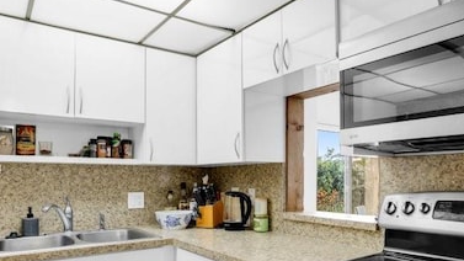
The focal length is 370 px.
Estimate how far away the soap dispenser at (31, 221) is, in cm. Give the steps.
Opposite edges: (29, 206), (29, 236)
Physical size ≈ 18.0 cm
Size in pixels = 236 − 206 = 30 px
Depth = focal length × physical size ÷ size in pixels = 370 × 18.0 ÷ 30 = 222.0 cm
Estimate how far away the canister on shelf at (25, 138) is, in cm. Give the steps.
Opposite edges: (25, 124), (25, 155)
Physical size ≈ 18.4 cm
Size in pixels = 155 − 124 = 31 px
Depth = focal length × physical size ÷ size in pixels = 370 × 18.4 ÷ 31 = 219.6 cm
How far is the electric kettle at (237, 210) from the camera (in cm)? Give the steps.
Opposite edges: (237, 190), (237, 230)
Physical size ≈ 26.4 cm
Size in pixels = 230 − 190 = 40 px
Depth = focal length × physical size ÷ size in pixels = 370 × 26.4 ÷ 40 = 244.2 cm
